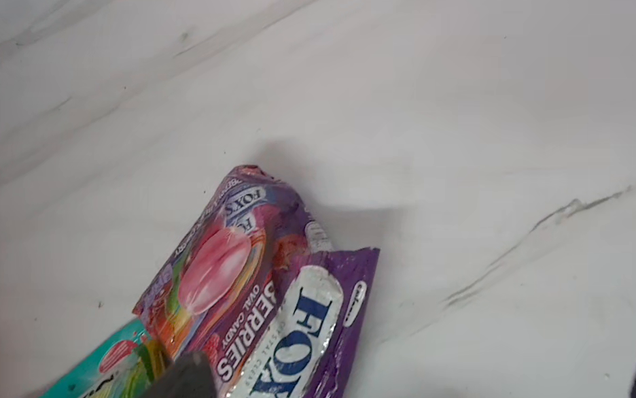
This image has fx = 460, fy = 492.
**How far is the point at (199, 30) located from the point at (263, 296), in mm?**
Around 240 millimetres.

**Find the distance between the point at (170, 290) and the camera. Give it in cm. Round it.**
I'd estimate 31 centimetres.

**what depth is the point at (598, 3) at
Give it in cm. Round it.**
The point at (598, 3) sits about 25 centimetres away.

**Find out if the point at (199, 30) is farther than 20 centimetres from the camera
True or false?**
True

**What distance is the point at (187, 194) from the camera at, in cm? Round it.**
37 centimetres, roughly.

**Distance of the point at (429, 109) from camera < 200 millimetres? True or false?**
False

